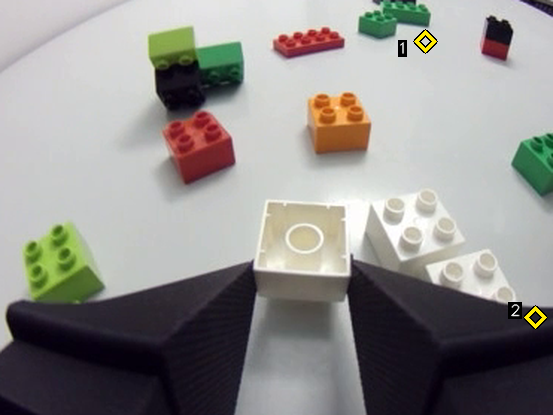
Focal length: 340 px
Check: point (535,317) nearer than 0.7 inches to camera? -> No
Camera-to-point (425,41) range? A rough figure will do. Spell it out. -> Twelve inches
